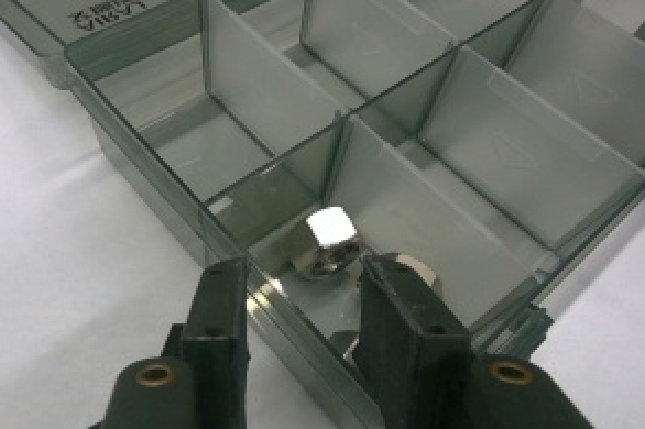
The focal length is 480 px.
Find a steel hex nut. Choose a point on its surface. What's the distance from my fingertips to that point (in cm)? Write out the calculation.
Where the fingertips would meet: pixel (309, 295), depth ≈ 11.4 cm
Steel hex nut: pixel (322, 243), depth ≈ 12.3 cm
Ahead = object depth - fingertip depth = 12.3 - 11.4 = 0.9 cm
Right of the fingertips ≈ 0.4 cm
Down from the fingertips ≈ -1.3 cm
Distance = √(ahead² + right² + down²) = √(0.9² + 0.4² + (-1.3)²) = 1.6 cm
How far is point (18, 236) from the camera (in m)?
0.150
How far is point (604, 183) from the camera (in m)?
0.133
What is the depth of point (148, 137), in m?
0.171
